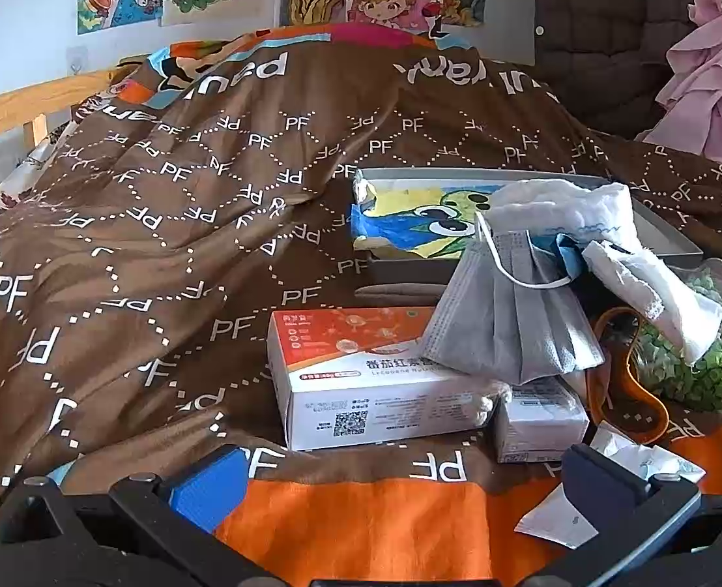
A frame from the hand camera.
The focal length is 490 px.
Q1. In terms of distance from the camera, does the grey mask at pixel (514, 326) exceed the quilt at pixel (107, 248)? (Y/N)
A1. N

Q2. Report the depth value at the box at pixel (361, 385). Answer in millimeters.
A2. roughly 255 mm

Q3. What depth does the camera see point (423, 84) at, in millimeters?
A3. roughly 764 mm

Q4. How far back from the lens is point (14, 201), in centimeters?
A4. roughly 50.7 cm

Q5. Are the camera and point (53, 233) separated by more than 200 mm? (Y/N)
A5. Y

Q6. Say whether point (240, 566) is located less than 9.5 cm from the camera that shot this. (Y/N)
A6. Y

